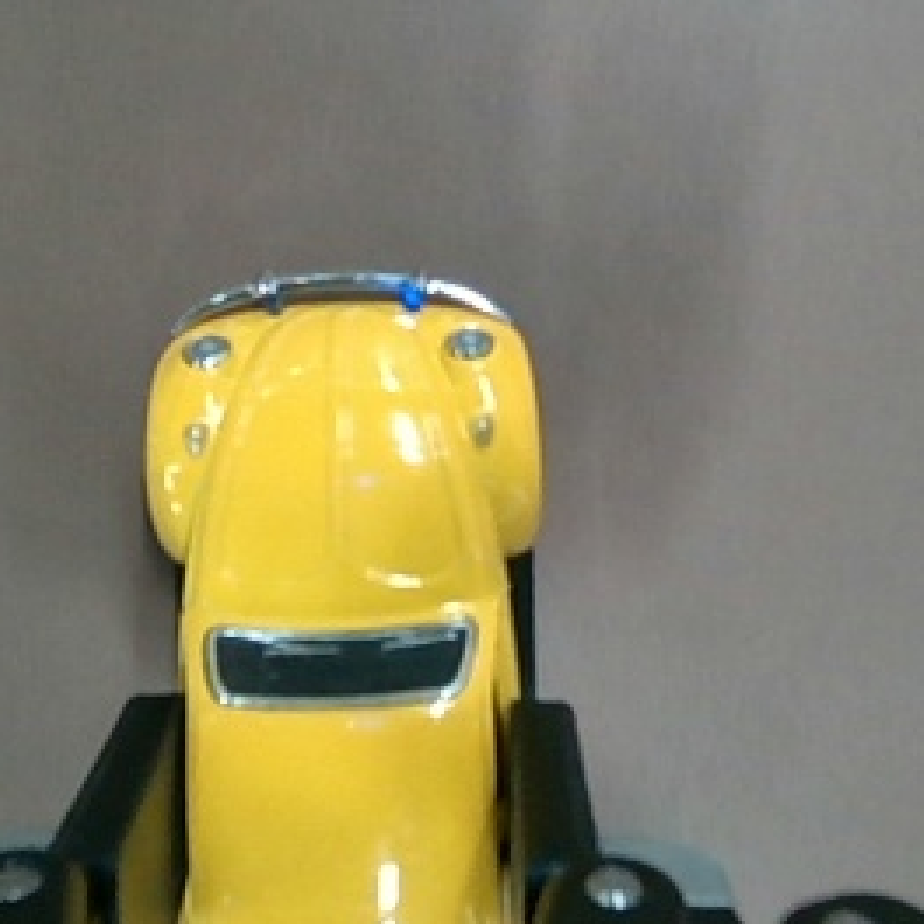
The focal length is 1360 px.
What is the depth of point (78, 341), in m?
0.173
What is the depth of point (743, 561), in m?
0.175
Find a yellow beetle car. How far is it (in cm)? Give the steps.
Position in the image: (348, 736)
Edge pixels: (183, 696), (526, 696)
Size in the image = 526 - 183 = 343 px
Physical size ~ 3.8 cm
Depth = focal length * physical size / size in the image = 1360 * 3.8 / 343 = 15.1 cm
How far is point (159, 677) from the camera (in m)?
0.176
